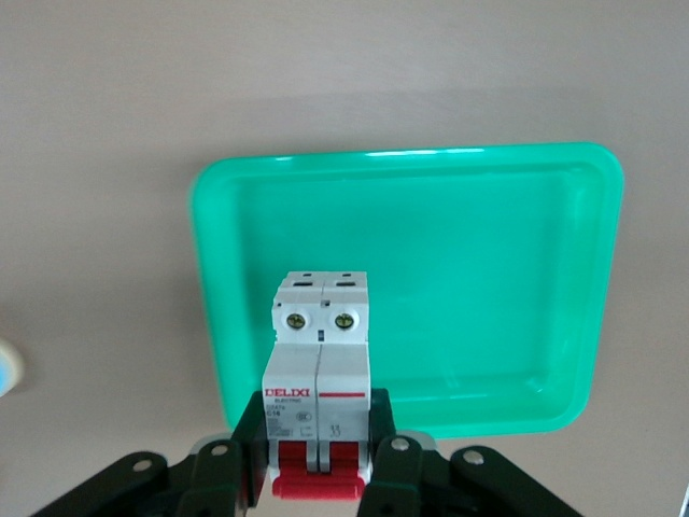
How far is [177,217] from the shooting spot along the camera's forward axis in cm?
34.5

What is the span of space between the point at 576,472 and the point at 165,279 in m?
0.46

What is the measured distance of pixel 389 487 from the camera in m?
0.09

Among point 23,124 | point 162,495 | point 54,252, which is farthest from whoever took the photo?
point 54,252

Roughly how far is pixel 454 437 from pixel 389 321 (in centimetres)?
12.9

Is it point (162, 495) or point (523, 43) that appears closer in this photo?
point (162, 495)

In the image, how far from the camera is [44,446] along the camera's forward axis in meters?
0.41

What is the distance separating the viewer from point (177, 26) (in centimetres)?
30.1

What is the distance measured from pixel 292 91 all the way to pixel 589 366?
0.35 metres

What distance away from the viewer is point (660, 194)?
0.35 meters

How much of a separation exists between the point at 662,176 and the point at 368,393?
1.141 ft

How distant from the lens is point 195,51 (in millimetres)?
306

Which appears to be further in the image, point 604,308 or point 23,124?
point 604,308

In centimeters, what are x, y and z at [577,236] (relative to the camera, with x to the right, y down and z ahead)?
(19.7, -2.0, 35.4)

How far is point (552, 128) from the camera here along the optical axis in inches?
12.99

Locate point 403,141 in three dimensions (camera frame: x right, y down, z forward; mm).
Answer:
(45, -94, 331)

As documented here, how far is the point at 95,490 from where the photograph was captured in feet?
0.32

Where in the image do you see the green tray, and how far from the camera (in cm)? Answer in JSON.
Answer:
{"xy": [483, 268], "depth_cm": 36.5}

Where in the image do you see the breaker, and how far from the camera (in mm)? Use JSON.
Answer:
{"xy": [319, 355], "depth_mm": 150}
